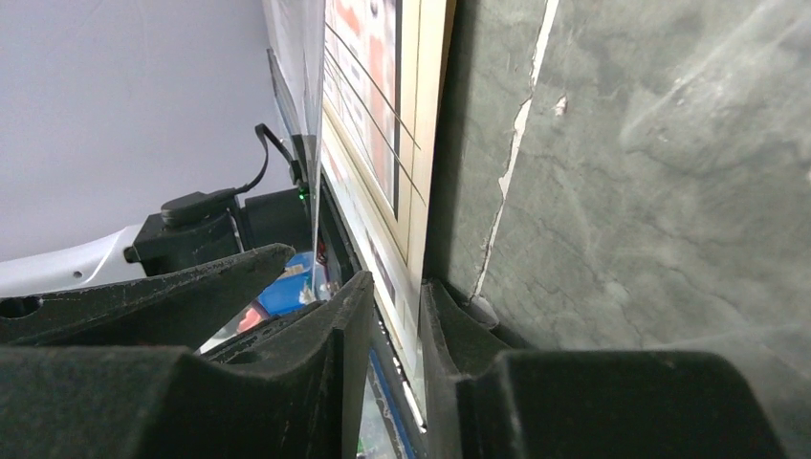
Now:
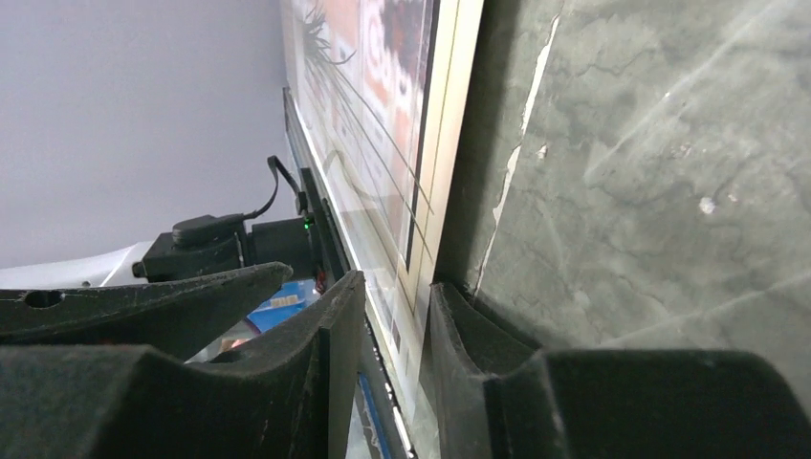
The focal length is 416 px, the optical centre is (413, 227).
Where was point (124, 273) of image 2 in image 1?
[116, 259]
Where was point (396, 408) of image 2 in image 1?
[405, 382]
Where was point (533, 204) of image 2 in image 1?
[549, 173]
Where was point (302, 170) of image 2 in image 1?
[294, 137]
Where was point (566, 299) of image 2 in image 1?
[595, 291]
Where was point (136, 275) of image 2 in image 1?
[128, 261]
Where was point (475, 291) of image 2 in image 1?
[482, 273]
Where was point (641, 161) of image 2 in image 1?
[710, 112]
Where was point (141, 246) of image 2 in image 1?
[129, 230]
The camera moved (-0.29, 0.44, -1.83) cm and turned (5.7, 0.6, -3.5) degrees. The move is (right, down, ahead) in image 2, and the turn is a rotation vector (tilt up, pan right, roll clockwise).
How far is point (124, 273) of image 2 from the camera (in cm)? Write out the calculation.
Match in image 1: (116, 259)
Lens distortion: small
Corrected for the turn = (116, 259) rotated by (-5.7, -0.6, 3.5) degrees = (103, 283)
Parallax in x = 103 - 124 = -21 px
Pixels from centre = 103 - 413 = -310 px
Depth = (focal length * move right - pixels from centre * move ahead) / parallax = (416 * (-0.29) - (-310) * (-1.83)) / (-21) = (-120.64 - 567.3) / (-21) = -687.94 / (-21) = 32.8 cm
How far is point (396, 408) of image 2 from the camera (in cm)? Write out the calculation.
Match in image 1: (405, 382)
Lens distortion: small
Corrected for the turn = (405, 382) rotated by (-5.7, -0.6, 3.5) degrees = (389, 430)
Parallax in y = 430 - 408 = 22 px
Pixels from centre = 430 - 227 = 203 px
Depth = (focal length * move down - pixels from centre * move ahead) / parallax = (416 * 0.44 - 203 * (-1.83)) / 22 = (183.04 - (-371.49)) / 22 = 554.53 / 22 = 25.2 cm
